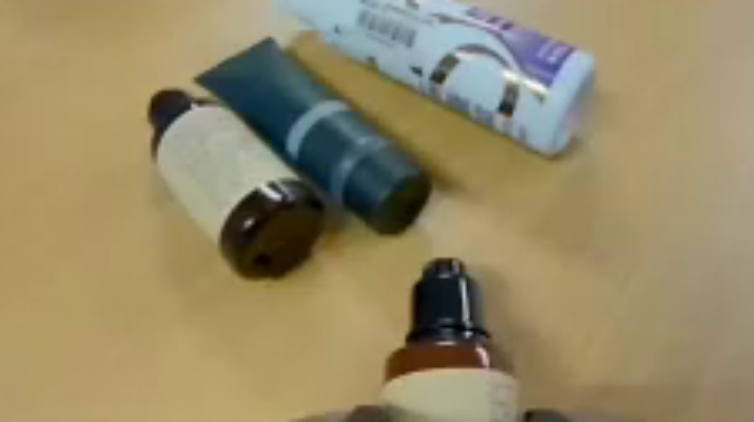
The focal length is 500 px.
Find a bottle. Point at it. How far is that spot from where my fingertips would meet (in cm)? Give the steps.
Where the fingertips would meet: at (479, 379), depth ≈ 11.0 cm
Bottle: at (219, 172), depth ≈ 13.5 cm
Ahead = object depth - fingertip depth = 13.5 - 11.0 = 2.5 cm
Right of the fingertips ≈ -7.1 cm
Down from the fingertips ≈ -4.6 cm
Straight-line distance = √(ahead² + right² + down²) = √(2.5² + (-7.1)² + (-4.6)²) = 8.8 cm
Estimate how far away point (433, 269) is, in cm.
11.7
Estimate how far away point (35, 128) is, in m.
0.181
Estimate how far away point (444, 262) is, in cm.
11.8
